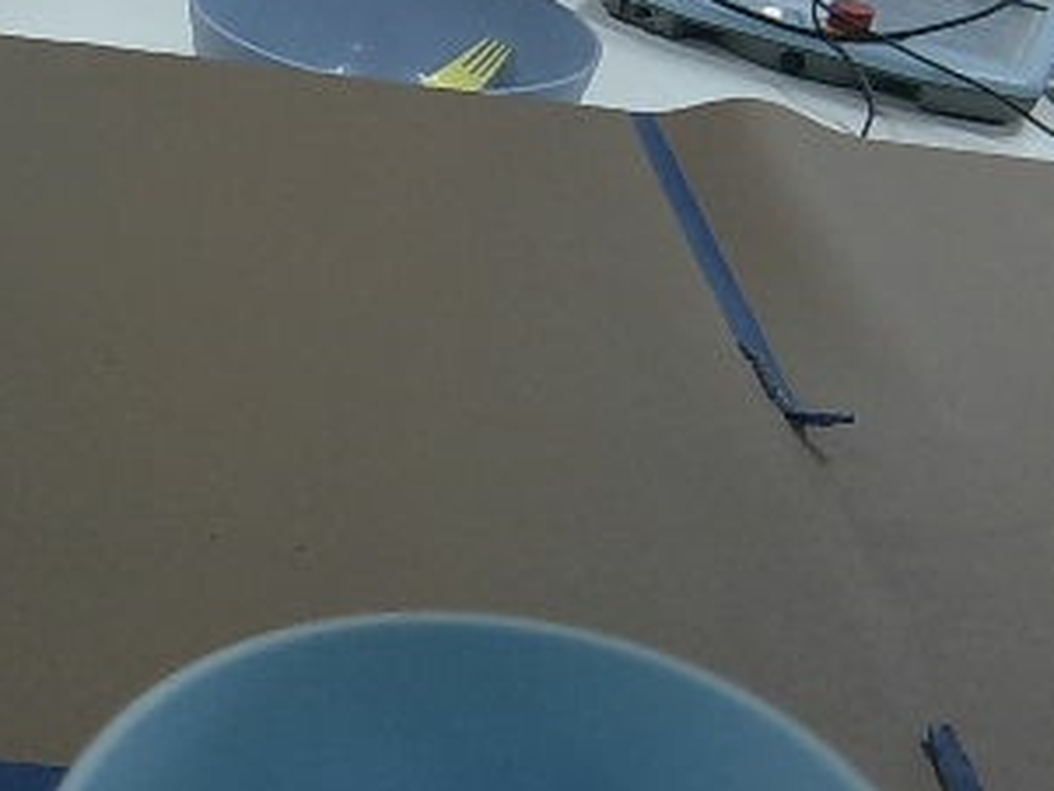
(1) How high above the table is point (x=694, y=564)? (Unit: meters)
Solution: 0.000 m
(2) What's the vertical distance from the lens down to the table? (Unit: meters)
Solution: 0.243 m
